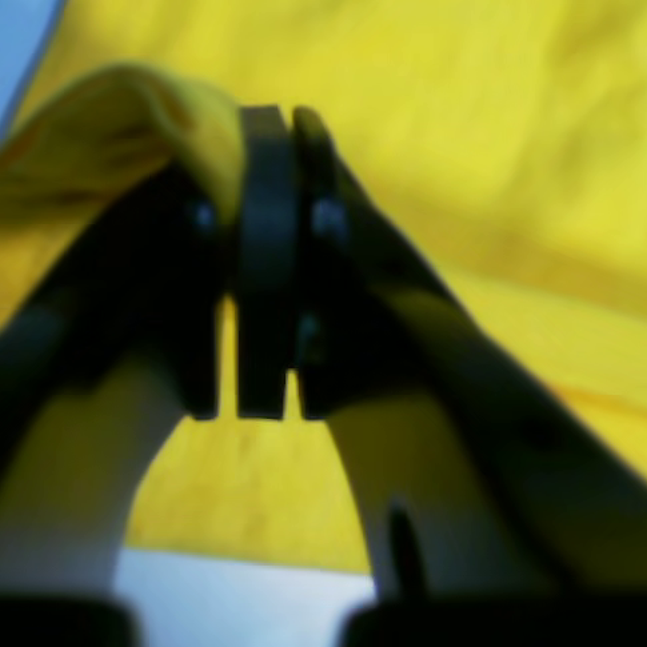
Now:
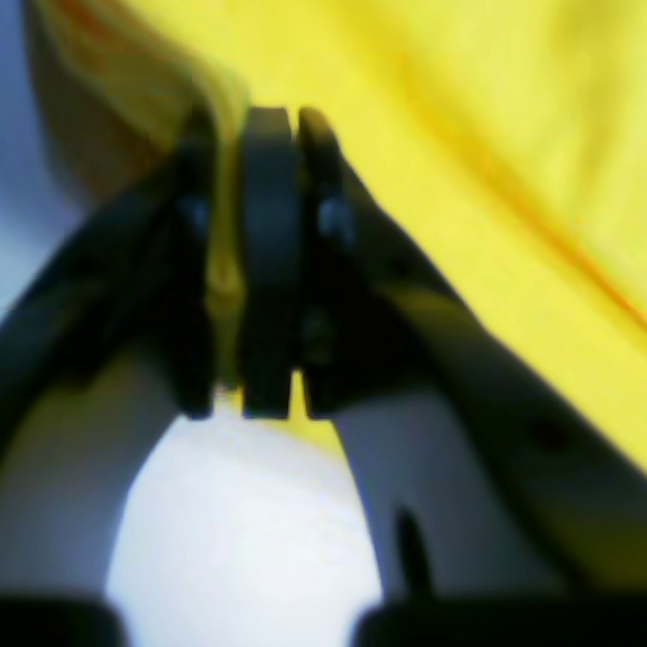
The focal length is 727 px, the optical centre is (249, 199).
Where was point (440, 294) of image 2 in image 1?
on the gripper
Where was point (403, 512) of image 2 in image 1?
on the gripper
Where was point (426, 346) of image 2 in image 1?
on the gripper
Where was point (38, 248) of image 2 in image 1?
hidden
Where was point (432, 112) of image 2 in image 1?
[467, 148]
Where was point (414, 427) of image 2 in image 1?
on the gripper
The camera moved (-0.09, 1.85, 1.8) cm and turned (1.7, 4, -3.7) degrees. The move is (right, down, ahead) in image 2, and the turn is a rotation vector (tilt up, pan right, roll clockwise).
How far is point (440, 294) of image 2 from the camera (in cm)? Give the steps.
Same point in image 1: it moves with the camera, so can't triangulate
Depth by eye ≈ 8.2 cm
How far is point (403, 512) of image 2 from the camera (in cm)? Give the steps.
Same point in image 1: it moves with the camera, so can't triangulate
Depth by eye ≈ 7.9 cm
